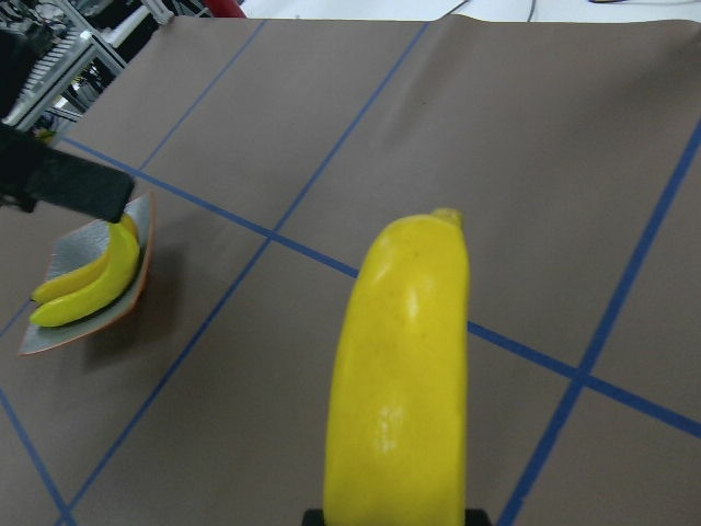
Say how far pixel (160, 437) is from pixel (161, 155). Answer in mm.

Estimated: 535 mm.

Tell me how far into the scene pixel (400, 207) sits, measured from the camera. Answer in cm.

That's 57.9 cm.

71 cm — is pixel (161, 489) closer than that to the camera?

Yes

